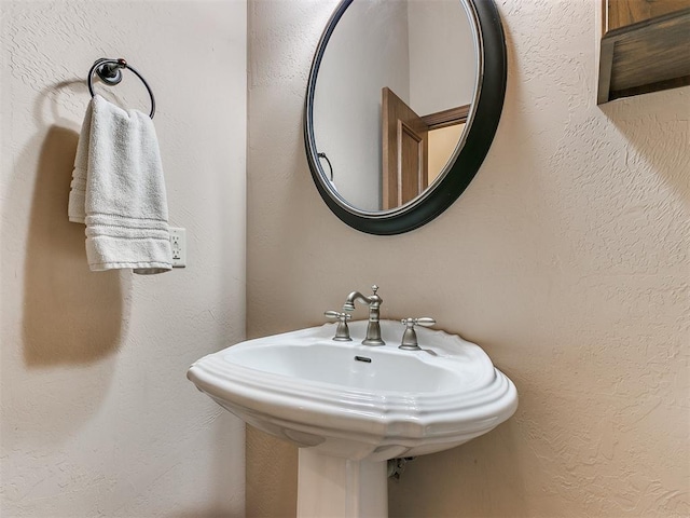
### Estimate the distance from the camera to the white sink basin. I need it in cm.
approx. 62.9 centimeters

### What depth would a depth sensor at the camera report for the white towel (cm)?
approx. 89.8 centimeters

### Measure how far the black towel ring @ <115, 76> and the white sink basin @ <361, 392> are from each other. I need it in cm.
approx. 88.1 centimeters

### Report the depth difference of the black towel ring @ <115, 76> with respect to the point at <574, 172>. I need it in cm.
approx. 17.2 centimeters

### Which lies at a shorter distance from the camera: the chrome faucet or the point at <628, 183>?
the point at <628, 183>

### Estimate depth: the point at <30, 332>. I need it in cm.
approx. 86.9 centimeters

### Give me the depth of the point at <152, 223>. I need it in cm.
approx. 94.1 centimeters

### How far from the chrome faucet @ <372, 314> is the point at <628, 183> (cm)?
approx. 54.3 centimeters

